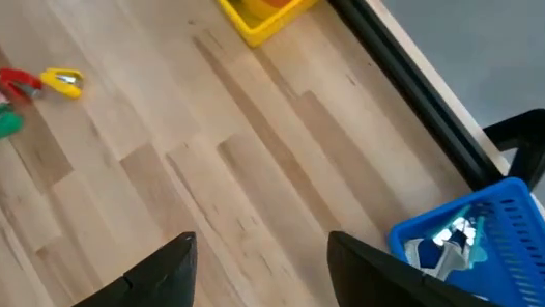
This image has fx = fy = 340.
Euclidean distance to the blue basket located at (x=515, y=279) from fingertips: 32 centimeters
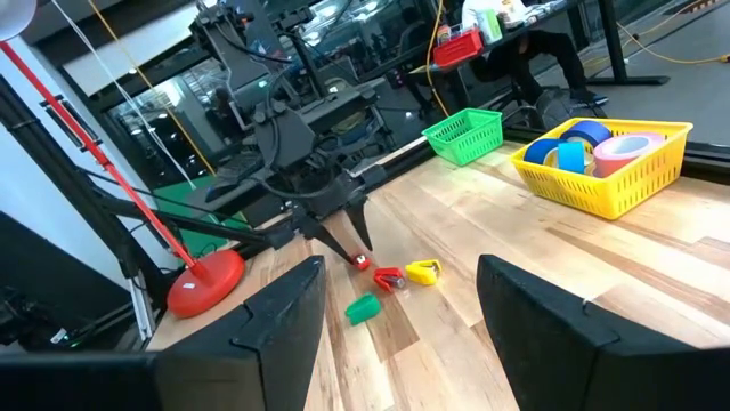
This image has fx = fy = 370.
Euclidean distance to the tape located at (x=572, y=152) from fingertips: 37 centimeters
